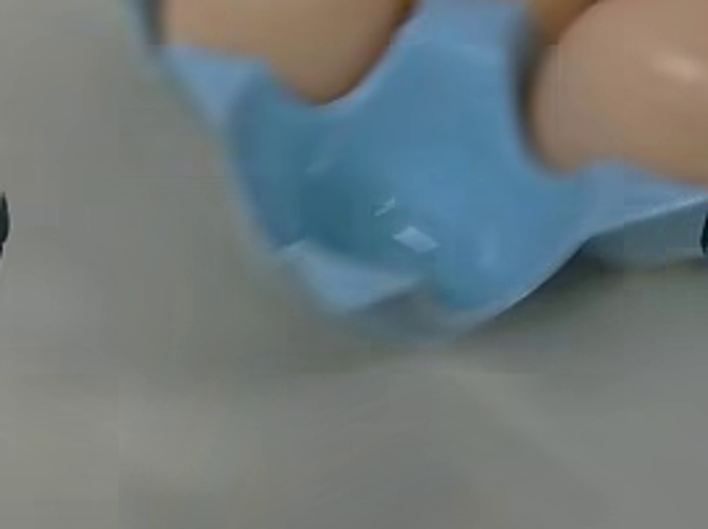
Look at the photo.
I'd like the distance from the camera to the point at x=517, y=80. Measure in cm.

Somewhere near 17 cm.

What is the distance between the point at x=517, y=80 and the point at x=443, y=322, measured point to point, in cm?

approx 4 cm

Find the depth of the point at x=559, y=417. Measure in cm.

It's about 16 cm away.

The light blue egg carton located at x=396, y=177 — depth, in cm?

Around 16 cm.

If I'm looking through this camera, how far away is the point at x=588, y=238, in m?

Approximately 0.15 m.

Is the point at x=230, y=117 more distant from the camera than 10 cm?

Yes

